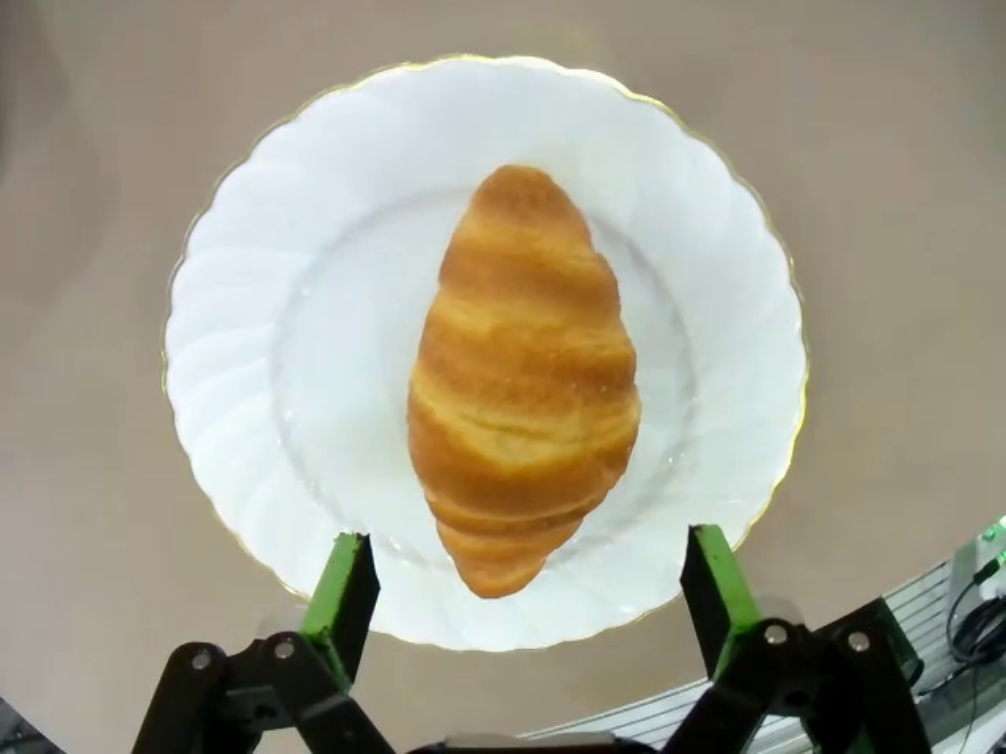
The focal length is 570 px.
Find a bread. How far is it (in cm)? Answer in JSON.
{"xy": [525, 407], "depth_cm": 14.3}
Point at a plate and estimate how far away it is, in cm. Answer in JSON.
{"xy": [305, 283], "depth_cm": 16.9}
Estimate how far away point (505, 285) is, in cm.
14.0
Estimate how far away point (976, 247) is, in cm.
16.5
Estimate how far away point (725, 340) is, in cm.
17.3
